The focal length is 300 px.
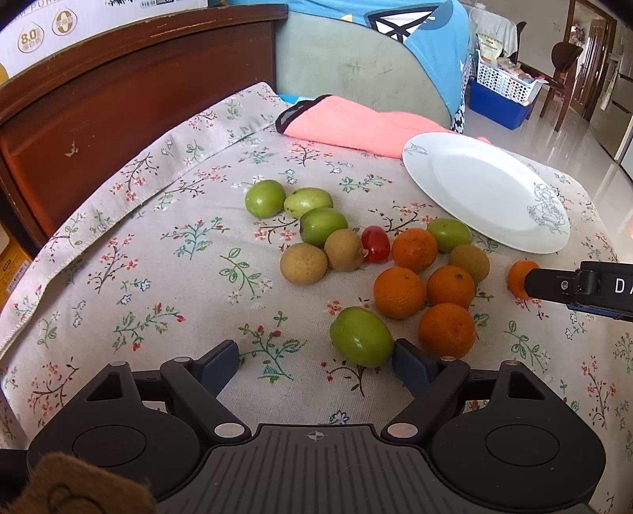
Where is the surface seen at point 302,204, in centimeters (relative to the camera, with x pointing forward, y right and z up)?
(21.7, -1.1, 5.2)

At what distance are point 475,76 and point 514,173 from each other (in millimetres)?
1626

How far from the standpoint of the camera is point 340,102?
0.336 m

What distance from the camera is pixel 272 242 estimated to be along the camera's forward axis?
219 mm

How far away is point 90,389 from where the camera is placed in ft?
0.221

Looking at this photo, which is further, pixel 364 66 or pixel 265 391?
pixel 364 66

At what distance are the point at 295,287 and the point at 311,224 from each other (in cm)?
4.4

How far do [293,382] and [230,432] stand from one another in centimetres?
9.6

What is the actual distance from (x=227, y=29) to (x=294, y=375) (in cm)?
42.0

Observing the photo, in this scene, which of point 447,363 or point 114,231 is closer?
point 447,363

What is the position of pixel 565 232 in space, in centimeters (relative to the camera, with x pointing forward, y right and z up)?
(22.6, 25.8, 4.3)

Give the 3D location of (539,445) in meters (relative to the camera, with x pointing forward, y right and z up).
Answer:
(0.044, 0.050, -0.039)

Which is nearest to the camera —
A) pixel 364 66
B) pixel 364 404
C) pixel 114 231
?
pixel 364 404

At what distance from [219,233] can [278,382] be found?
12.7 centimetres

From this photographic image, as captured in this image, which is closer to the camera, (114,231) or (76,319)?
(76,319)

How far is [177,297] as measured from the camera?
0.185 m

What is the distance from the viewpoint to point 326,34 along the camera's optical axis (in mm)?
366

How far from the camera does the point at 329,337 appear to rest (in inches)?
6.74

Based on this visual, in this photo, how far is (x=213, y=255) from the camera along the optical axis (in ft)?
0.681

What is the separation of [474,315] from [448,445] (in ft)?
0.491

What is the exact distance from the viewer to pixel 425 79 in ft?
1.193

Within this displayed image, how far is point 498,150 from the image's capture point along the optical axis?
31.6 cm

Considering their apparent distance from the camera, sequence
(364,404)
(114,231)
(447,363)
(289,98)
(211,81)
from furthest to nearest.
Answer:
(289,98) > (211,81) > (114,231) > (364,404) > (447,363)
